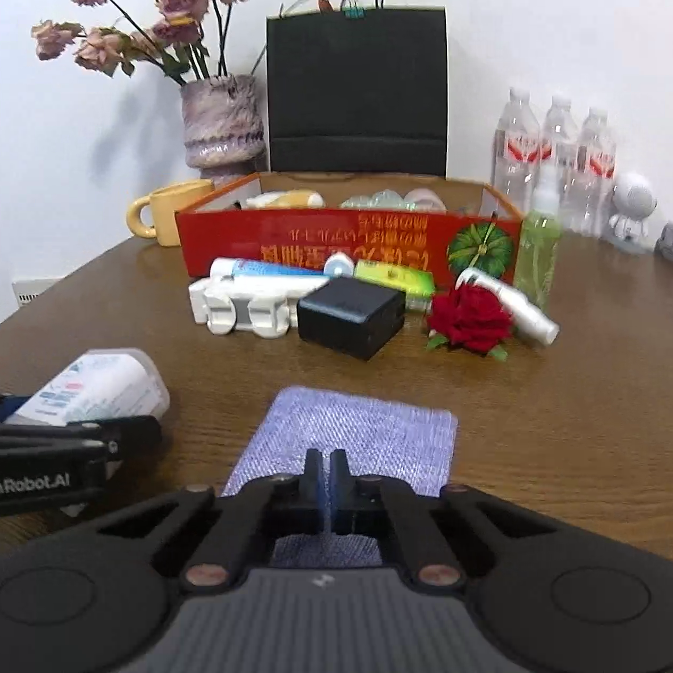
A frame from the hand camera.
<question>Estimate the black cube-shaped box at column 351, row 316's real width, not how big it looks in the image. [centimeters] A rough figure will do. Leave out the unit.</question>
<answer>7</answer>
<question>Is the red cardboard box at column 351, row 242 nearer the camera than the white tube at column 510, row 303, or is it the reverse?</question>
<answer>white tube</answer>
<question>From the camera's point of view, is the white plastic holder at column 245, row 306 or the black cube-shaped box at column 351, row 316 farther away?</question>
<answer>white plastic holder</answer>
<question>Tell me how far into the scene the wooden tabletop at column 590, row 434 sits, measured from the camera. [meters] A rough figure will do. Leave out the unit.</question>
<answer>0.19</answer>
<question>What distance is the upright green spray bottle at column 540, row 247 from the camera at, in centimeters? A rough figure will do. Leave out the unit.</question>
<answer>25</answer>
